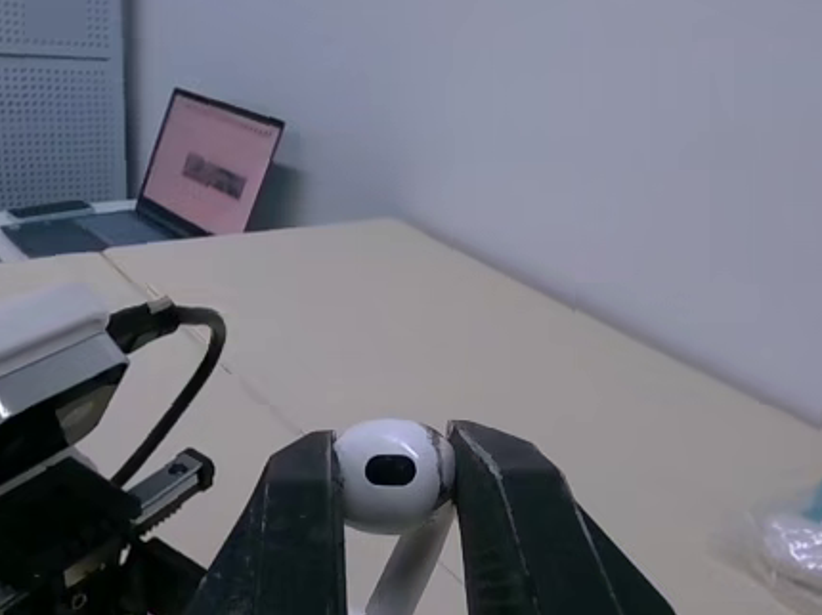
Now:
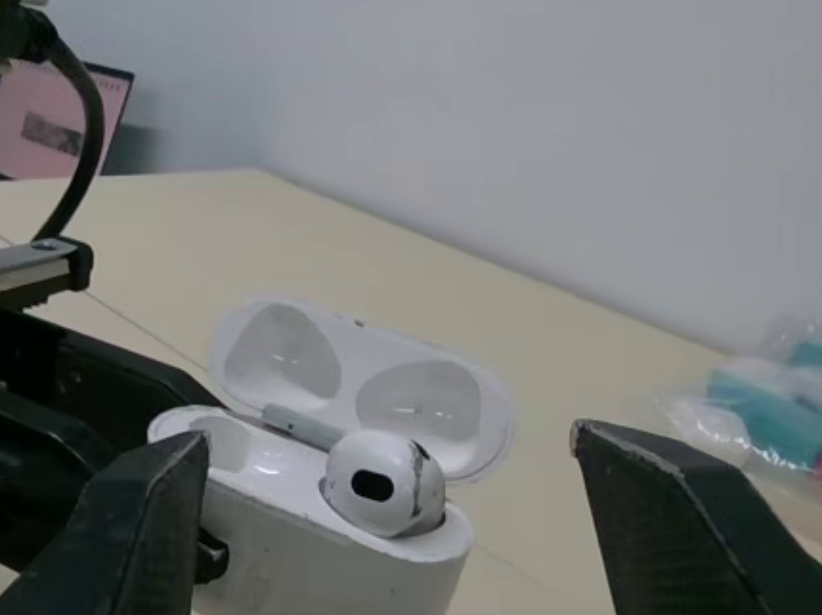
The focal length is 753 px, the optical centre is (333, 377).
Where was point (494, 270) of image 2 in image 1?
[616, 339]
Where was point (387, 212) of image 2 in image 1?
[516, 268]
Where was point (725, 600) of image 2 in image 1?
on the gripper
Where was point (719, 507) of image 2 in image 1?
on the gripper
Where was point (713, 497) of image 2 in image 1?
on the gripper
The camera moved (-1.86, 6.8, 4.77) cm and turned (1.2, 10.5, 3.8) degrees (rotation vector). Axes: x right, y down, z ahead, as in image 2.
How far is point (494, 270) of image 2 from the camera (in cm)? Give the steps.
In image 1: (616, 339)
Lens distortion: small
Corrected for the turn = (616, 339) rotated by (-1.2, -10.5, -3.8) degrees = (465, 343)
Disparity in y = 343 - 270 = 73 px
Pixels from centre = 343 - 377 = -34 px
Depth = (focal length · move down - pixels from centre · move ahead) / disparity = (753 · 6.8 - (-34) · 4.77) / 73 = (5120.4 - (-162.18)) / 73 = 5282.58 / 73 = 72.4 cm
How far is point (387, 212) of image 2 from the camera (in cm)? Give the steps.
In image 1: (516, 268)
Lens distortion: small
Corrected for the turn = (516, 268) rotated by (-1.2, -10.5, -3.8) degrees = (368, 280)
Disparity in y = 280 - 212 = 68 px
Pixels from centre = 280 - 377 = -97 px
Depth = (focal length · move down - pixels from centre · move ahead) / disparity = (753 · 6.8 - (-97) · 4.77) / 68 = (5120.4 - (-462.69)) / 68 = 5583.09 / 68 = 82.1 cm
